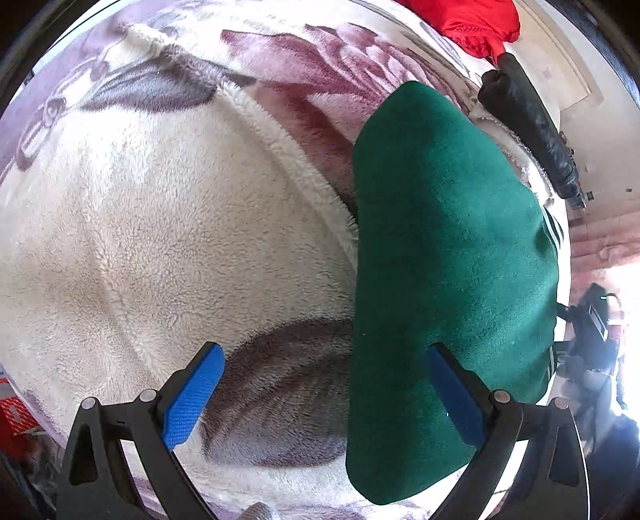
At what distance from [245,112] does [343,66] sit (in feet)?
0.537

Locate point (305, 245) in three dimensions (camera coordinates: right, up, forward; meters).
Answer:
(-0.011, 0.011, 0.180)

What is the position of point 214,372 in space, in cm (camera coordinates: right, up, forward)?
(-4.8, -5.0, 9.7)

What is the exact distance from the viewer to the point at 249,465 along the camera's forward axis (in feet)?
0.448

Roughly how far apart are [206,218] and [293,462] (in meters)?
0.199

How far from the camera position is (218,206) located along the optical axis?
0.533 feet

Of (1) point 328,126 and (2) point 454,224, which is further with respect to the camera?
(1) point 328,126

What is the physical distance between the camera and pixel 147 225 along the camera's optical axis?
0.143 meters

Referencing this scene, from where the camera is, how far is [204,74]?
6.27 inches

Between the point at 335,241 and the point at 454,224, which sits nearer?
the point at 454,224

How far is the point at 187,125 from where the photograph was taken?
6.38 inches

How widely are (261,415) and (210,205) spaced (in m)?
0.154

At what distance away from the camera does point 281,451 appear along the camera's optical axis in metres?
0.147

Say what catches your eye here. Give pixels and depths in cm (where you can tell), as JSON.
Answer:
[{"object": "plush floral blanket", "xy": [140, 223], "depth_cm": 14.1}, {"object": "folded green jacket", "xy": [448, 260]}]

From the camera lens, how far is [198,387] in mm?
80

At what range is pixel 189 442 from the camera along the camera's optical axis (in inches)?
4.96

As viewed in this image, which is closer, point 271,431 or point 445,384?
point 445,384

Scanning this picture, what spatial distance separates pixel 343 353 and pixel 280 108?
215mm
